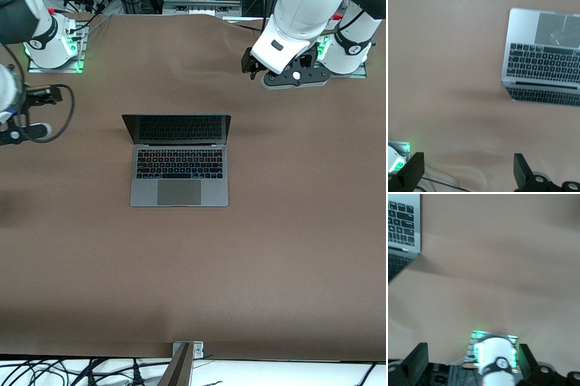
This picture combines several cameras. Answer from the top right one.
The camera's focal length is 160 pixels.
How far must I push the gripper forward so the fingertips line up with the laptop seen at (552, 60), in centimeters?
32.3 centimeters
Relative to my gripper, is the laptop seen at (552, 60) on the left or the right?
right
